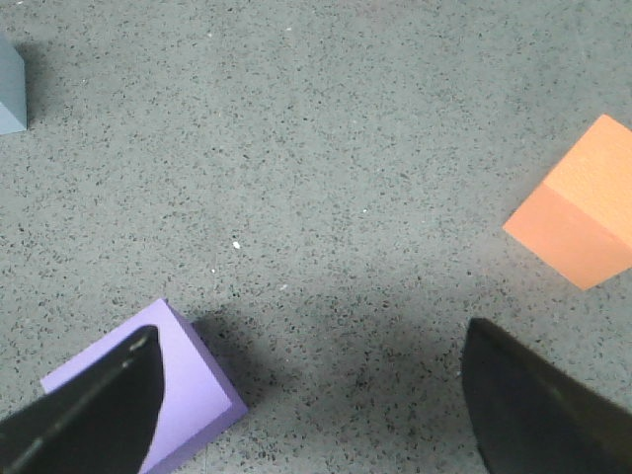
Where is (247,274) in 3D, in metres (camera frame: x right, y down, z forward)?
(-0.040, 0.029, 0.293)

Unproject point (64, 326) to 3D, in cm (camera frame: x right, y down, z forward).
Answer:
(-14.2, 5.8, 28.0)

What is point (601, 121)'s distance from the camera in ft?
0.86

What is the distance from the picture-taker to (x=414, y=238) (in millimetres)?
304

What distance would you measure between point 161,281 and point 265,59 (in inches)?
6.95

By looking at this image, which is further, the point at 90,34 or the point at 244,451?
the point at 90,34

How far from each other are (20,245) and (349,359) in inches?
8.25

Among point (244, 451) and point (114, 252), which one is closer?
point (244, 451)

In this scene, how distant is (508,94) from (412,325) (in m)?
0.18

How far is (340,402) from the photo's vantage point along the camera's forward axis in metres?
0.27

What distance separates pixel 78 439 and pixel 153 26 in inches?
13.94

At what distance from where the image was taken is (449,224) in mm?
308

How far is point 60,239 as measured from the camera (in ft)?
0.98

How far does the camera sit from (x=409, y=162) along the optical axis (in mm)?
324

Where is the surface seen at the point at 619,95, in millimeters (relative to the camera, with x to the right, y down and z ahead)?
(218, -93, 348)

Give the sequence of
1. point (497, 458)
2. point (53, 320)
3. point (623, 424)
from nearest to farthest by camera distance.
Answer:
1. point (623, 424)
2. point (497, 458)
3. point (53, 320)

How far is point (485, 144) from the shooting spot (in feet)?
1.09

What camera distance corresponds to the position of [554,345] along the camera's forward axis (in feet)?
0.92

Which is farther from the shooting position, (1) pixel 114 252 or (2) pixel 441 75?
(2) pixel 441 75

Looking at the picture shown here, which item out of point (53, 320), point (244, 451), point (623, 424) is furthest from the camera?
point (53, 320)

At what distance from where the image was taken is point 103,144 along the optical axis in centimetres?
32.6

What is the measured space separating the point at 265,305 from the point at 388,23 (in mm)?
234
